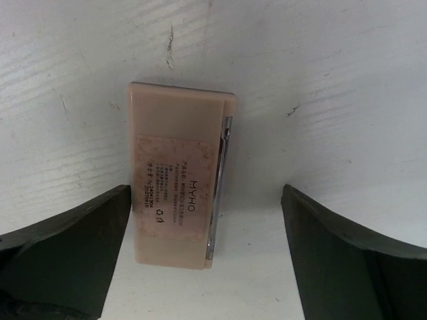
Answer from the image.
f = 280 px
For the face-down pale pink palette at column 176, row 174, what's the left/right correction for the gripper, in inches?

Left 0.5 inches.

